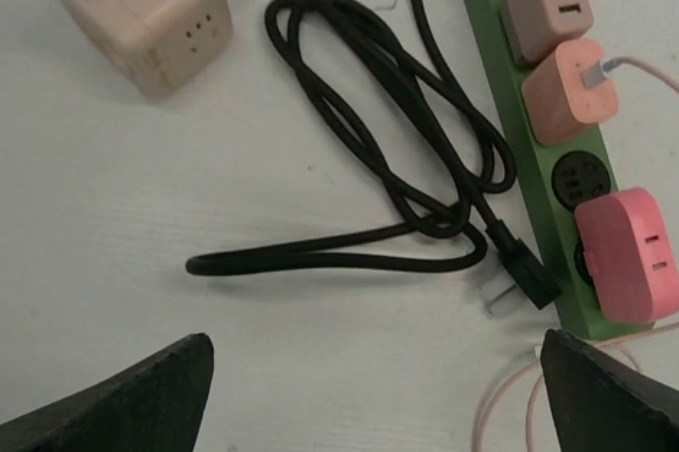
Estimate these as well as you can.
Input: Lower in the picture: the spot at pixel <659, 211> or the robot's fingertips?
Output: the robot's fingertips
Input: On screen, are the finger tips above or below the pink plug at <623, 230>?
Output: below
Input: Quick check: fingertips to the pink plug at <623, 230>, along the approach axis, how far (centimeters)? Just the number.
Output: 10.2
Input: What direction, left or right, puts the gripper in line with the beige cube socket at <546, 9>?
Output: right
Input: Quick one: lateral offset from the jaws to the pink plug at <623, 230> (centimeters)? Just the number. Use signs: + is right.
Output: +11.0
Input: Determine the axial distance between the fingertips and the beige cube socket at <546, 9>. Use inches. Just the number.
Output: 7.4
